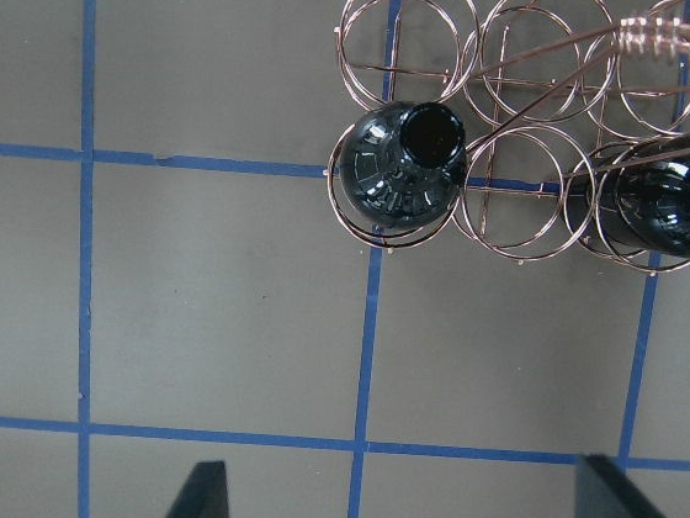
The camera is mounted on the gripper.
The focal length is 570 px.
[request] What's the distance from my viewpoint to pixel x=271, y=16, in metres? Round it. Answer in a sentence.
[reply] From the lens, pixel x=271, y=16 is about 0.45m away.
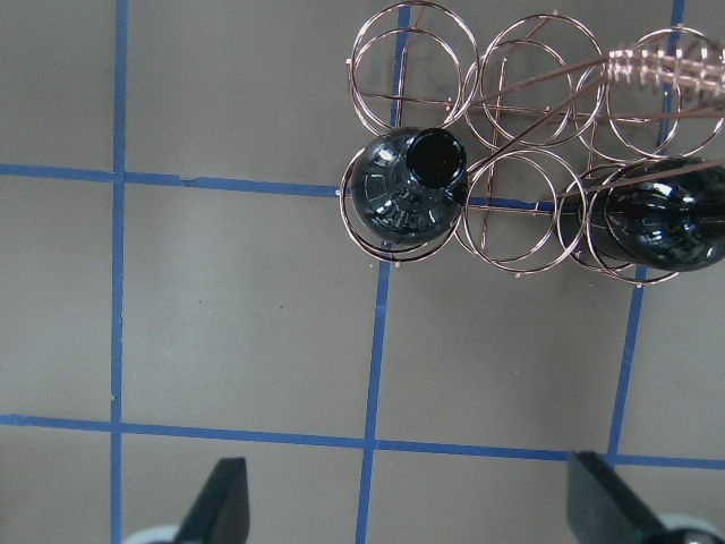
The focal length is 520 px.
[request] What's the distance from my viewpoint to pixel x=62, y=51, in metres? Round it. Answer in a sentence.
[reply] From the lens, pixel x=62, y=51 is about 0.45m away.
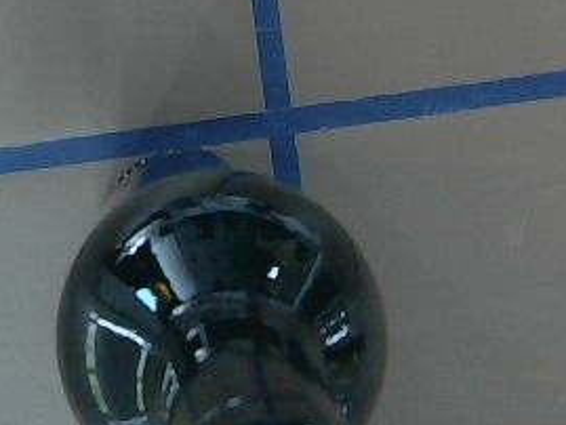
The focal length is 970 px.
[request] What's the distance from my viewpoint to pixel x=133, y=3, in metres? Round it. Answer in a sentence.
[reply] From the lens, pixel x=133, y=3 is about 0.35m away.
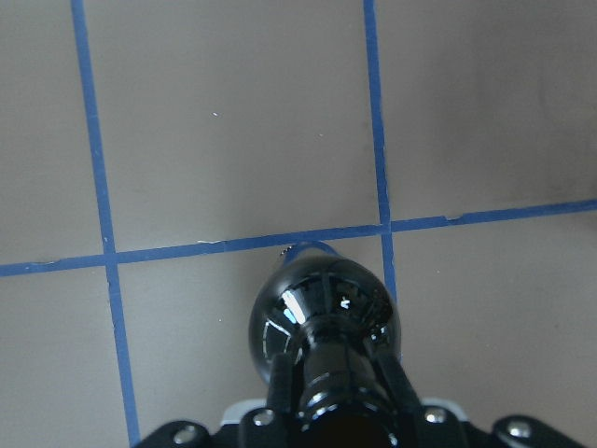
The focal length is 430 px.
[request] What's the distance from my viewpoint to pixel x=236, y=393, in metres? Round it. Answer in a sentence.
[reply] From the lens, pixel x=236, y=393 is about 0.39m away.
